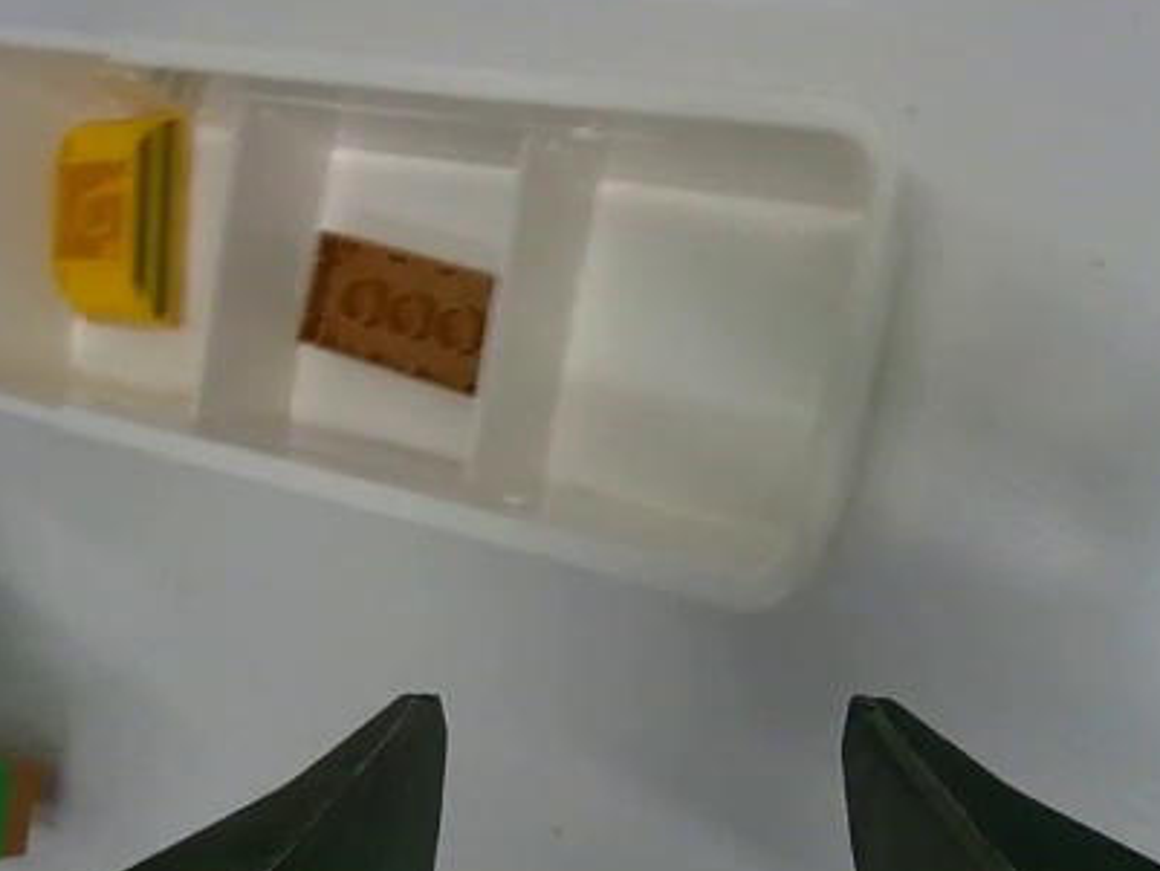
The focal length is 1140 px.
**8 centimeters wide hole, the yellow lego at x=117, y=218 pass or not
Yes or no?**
yes

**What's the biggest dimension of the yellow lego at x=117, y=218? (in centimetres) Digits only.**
6

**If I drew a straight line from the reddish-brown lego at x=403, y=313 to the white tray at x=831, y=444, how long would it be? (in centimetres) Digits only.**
13

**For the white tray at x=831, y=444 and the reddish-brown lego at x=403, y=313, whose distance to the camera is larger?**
reddish-brown lego

